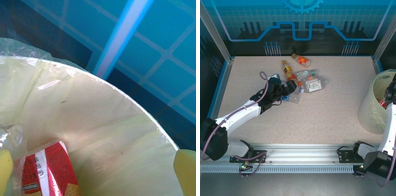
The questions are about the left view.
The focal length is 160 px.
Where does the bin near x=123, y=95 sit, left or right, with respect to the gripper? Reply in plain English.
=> From the hand's current position, the bin near x=123, y=95 is to the right.
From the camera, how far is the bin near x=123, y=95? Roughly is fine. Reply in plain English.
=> The bin near x=123, y=95 lies at roughly 15 cm from the camera.
